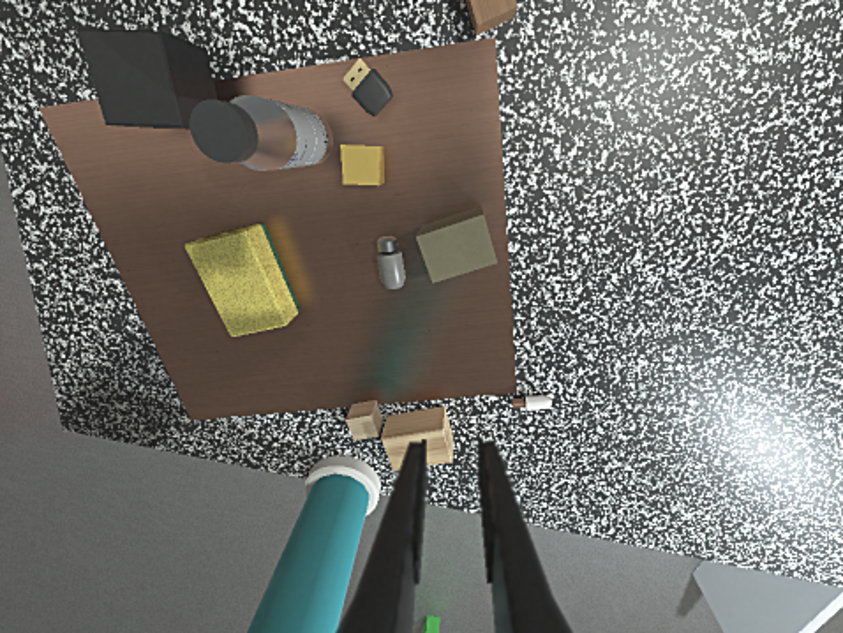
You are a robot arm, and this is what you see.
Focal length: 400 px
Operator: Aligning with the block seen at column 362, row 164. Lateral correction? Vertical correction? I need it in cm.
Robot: 7.0 cm to the left, 6.8 cm up
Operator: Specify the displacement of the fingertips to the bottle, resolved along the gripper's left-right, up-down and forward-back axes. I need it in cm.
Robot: 10.9 cm to the left, 8.5 cm up, 17.4 cm forward
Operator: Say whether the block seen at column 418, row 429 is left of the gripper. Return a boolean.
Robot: true
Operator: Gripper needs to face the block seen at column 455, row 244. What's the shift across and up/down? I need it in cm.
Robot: 0.4 cm to the right, 1.0 cm up
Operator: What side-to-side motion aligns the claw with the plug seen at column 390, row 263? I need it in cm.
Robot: 5.4 cm to the left
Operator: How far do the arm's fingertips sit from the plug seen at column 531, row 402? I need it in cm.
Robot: 33.6 cm
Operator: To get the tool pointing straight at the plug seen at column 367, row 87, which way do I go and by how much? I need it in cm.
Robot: 6.4 cm to the left, 12.2 cm up
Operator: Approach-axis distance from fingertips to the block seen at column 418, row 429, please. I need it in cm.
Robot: 26.2 cm
